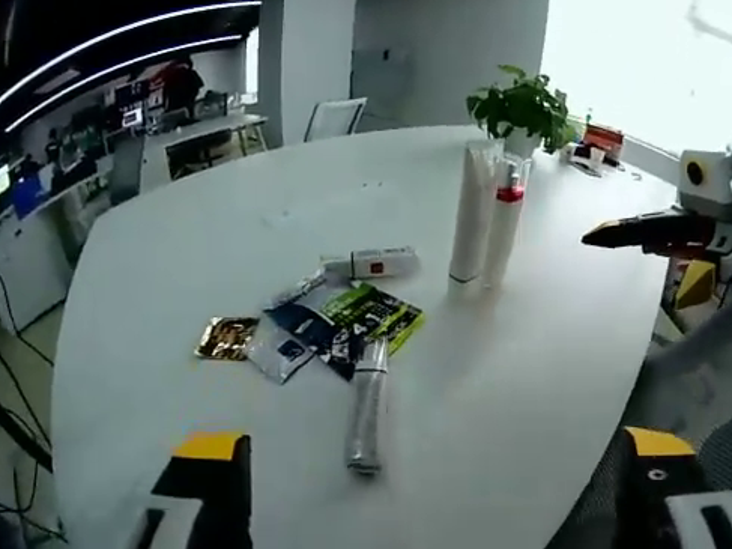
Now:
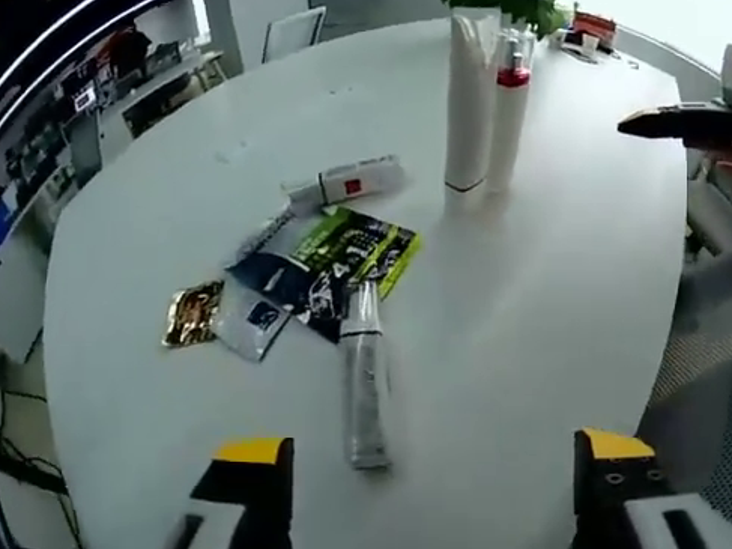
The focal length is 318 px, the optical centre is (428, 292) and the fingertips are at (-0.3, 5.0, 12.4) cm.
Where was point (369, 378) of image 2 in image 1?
[374, 402]
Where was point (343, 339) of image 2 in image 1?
[356, 373]
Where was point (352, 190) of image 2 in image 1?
[375, 270]
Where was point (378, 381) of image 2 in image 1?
[379, 406]
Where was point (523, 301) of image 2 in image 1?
[505, 372]
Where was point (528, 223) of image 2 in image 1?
[514, 313]
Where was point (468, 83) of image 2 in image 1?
[473, 196]
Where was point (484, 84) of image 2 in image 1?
[486, 199]
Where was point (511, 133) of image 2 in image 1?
[505, 239]
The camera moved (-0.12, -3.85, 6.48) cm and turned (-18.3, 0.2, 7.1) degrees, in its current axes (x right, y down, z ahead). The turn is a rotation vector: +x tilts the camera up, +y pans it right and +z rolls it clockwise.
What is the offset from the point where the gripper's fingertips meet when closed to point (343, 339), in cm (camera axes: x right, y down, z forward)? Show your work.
Match in image 1: (356, 373)
Lens distortion: small
Without the rotation = (356, 373) rotated by (18.3, -0.2, -7.1) degrees = (361, 278)
Parallax in y = 278 - 339 = -61 px
Pixels from centre = 278 - 292 = -14 px
Depth = (focal length × move down - pixels from centre × move ahead) / parallax = (318 × (-3.85) - (-14) × 6.48) / (-61) = (-1224.3 - (-90.72)) / (-61) = -1133.58 / (-61) = 18.6 cm
Right of the camera ≈ -5.1 cm
Down from the camera ≈ 2.8 cm
From the fingertips = (right, down, depth) - fingertips = (-5.1, 2.8, 18.6) - (-0.3, 5.0, 12.4) = (-4.8, -2.2, 6.2) cm
Would closing now pinch that exact spot? no
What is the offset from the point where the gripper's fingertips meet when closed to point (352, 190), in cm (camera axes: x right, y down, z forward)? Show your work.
Match in image 1: (375, 270)
Lens distortion: too large to triangulate
Estimated depth ≈ 30.0 cm
Right of the camera ≈ -7.6 cm
Down from the camera ≈ -10.2 cm
From the fingertips = (right, down, depth) - fingertips = (-7.6, -10.2, 30.0) - (-0.3, 5.0, 12.4) = (-7.3, -15.2, 17.6) cm
Would closing now pinch that exact spot? no
